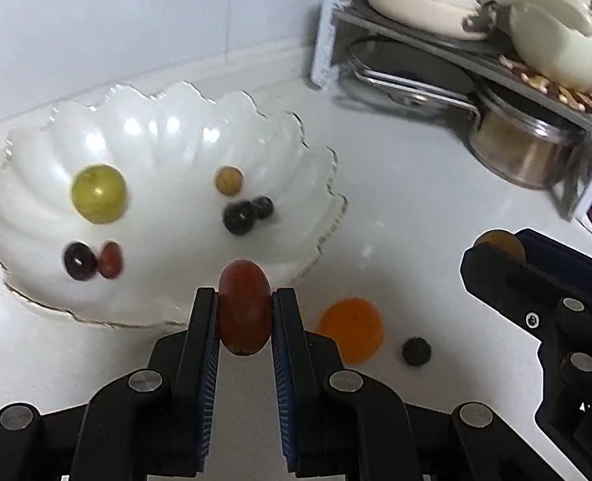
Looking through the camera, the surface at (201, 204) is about 37 cm away.
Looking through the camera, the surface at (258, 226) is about 36 cm away.
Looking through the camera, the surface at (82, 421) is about 7 cm away.
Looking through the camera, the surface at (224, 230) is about 35 cm away.
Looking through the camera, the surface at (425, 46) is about 44 cm away.
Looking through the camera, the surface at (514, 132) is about 44 cm away.
